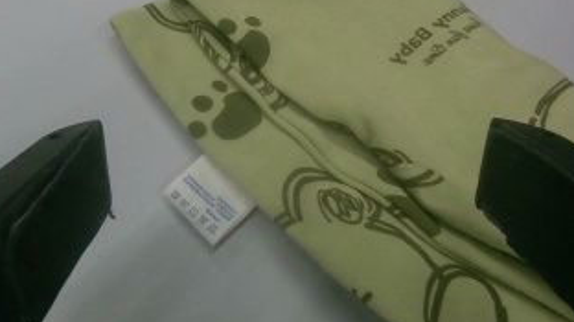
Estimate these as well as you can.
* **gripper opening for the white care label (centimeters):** 2.6
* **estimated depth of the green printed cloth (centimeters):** 15.7
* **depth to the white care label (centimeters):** 13.7
